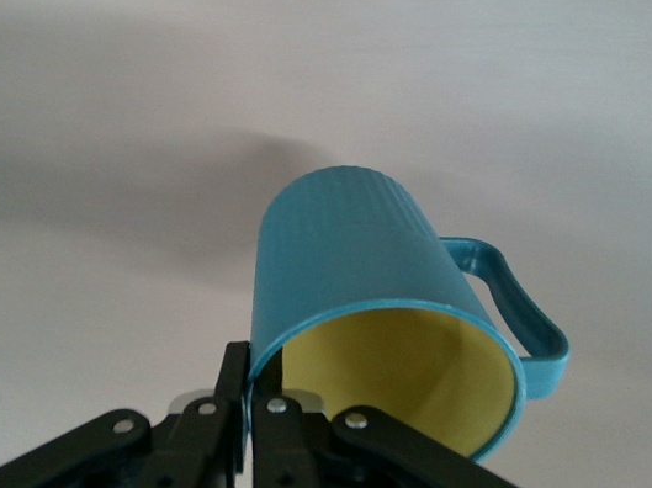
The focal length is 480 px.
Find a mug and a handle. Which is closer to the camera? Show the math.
Mug: pixel (369, 306), depth: about 12.7 cm
Handle: pixel (475, 256), depth: about 20.7 cm
Compare the depths: 12.7 < 20.7
Closer to the camera: mug
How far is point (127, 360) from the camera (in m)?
0.335
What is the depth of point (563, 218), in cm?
30.7
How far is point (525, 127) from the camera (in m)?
0.287
